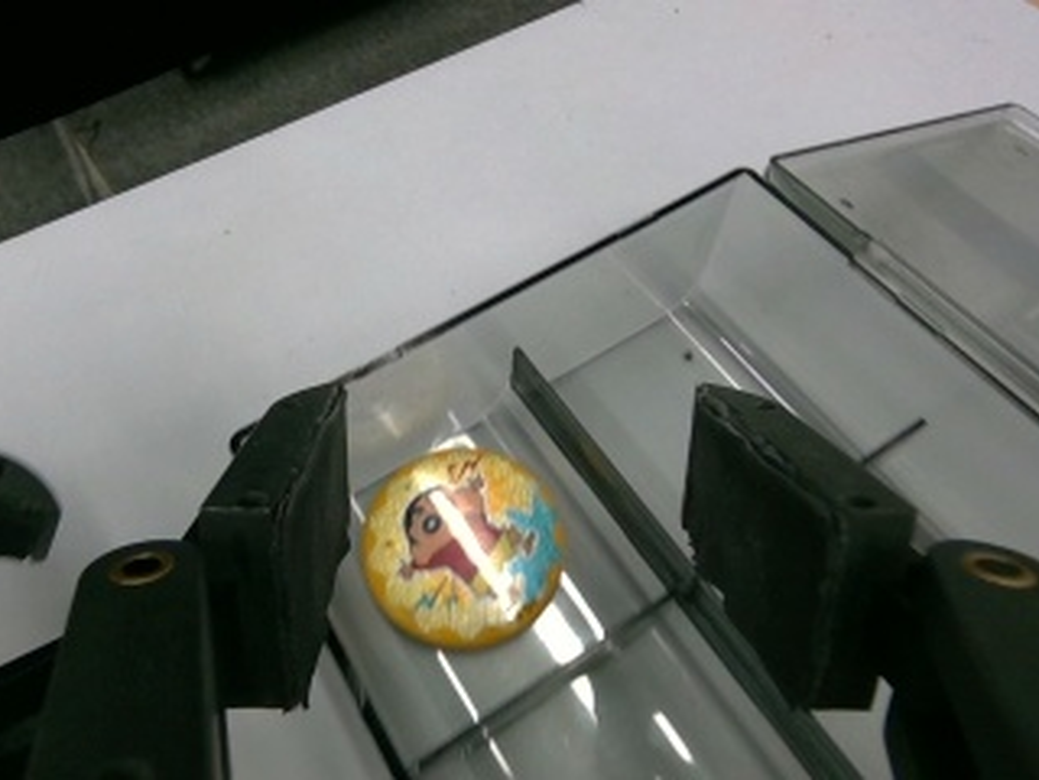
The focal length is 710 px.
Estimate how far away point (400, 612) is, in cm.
14.6
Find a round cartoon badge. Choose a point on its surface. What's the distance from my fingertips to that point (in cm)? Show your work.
Where the fingertips would meet: at (512, 430), depth ~ 11.2 cm
Round cartoon badge: at (465, 544), depth ~ 15.1 cm
Forward = object depth - fingertip depth = 15.1 - 11.2 = 3.9 cm
Right of the fingertips ~ -0.7 cm
Down from the fingertips ~ 2.7 cm
Total distance = sqrt(forward**2 + right**2 + down**2) = sqrt(3.9**2 + (-0.7)**2 + 2.7**2) = 4.8 cm
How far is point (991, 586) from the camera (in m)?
0.06
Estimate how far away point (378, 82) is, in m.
1.23
